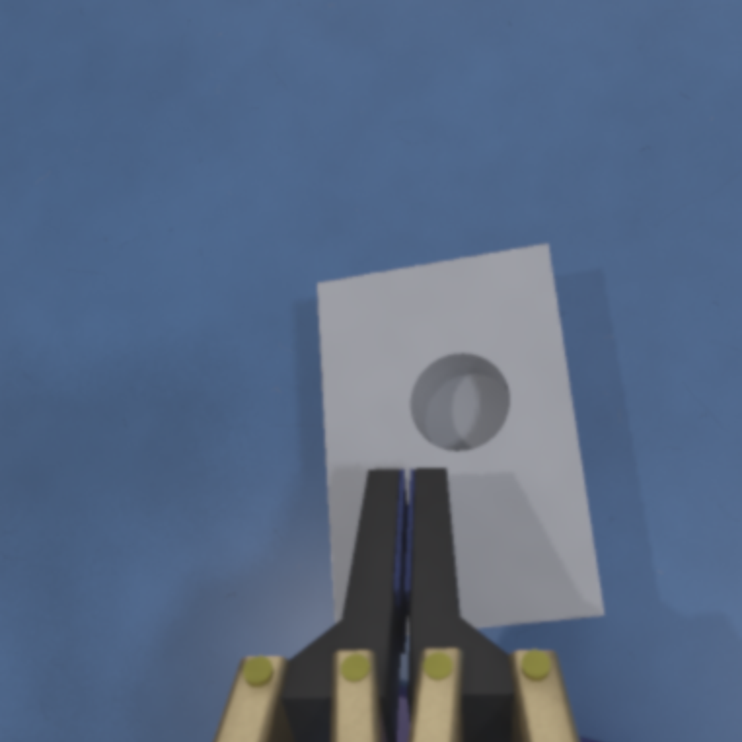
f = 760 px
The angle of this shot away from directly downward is 23 degrees.
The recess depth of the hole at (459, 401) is 2 cm.
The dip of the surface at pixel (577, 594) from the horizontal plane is 0 degrees.
